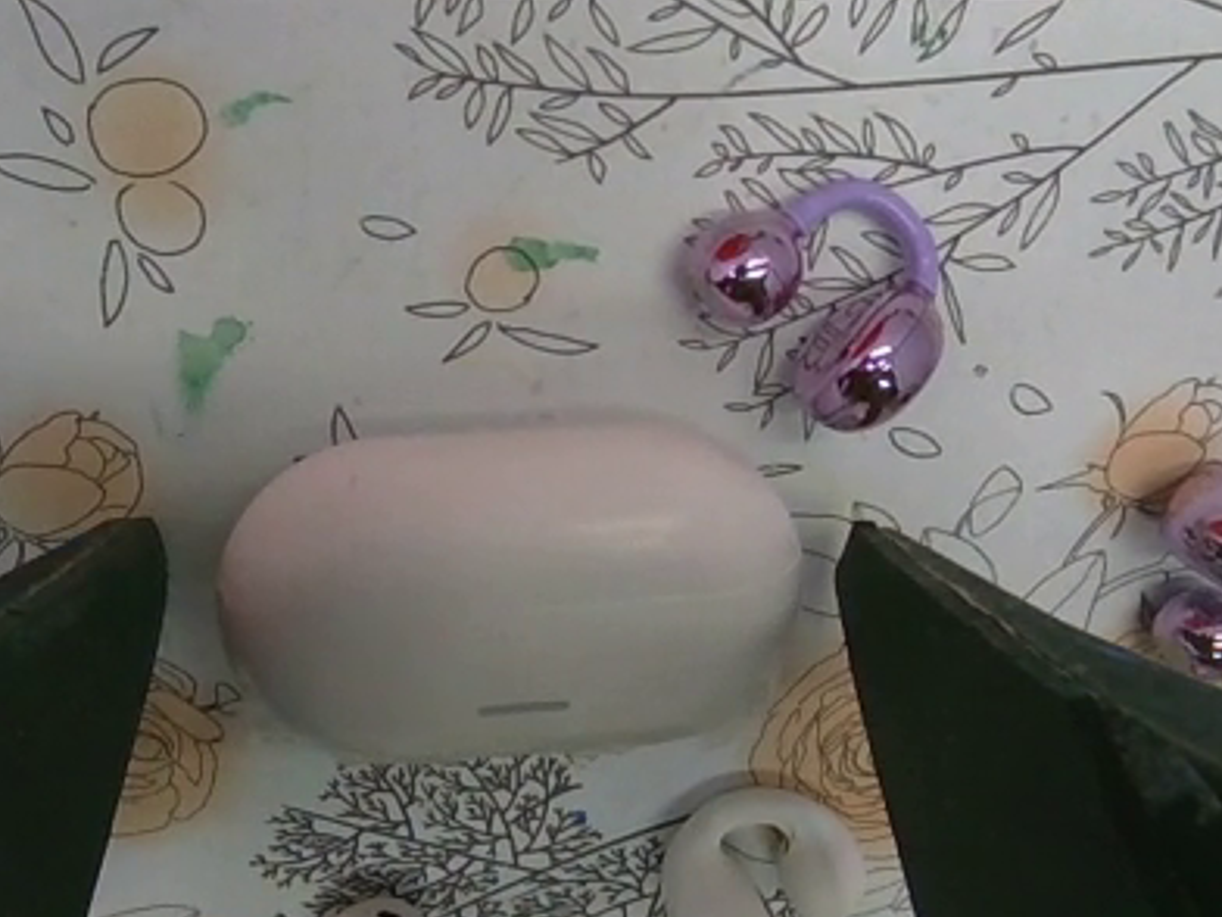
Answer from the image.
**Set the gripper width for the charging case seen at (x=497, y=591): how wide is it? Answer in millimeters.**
My estimate is 37 millimeters.

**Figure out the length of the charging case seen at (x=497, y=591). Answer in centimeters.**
I'd guess 6.5 centimeters.

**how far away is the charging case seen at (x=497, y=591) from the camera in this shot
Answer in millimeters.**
I'd estimate 132 millimeters.

